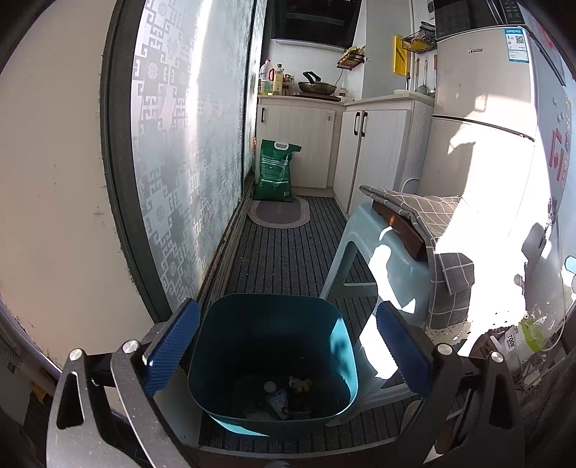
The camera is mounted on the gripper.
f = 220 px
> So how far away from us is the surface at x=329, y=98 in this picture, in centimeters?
Roughly 127.9 cm from the viewpoint.
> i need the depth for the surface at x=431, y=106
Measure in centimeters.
Roughly 53.6 cm from the viewpoint.
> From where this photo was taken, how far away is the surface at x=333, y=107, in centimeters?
Somewhere near 130.6 cm.
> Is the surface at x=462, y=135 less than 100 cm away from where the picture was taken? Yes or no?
yes
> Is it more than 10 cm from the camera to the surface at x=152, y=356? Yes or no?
no
